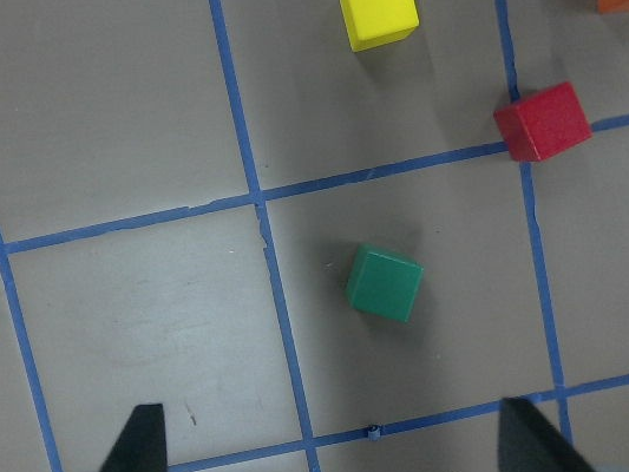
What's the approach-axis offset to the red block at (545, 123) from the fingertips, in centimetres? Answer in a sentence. The remaining forward travel before the fingers are even with the red block at (545, 123) is 29.1 centimetres.
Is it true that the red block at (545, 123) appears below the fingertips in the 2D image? No.
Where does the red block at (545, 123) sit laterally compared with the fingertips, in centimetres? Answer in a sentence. I need to move sideways to line up with the red block at (545, 123), and the move is 19.7 centimetres to the right.
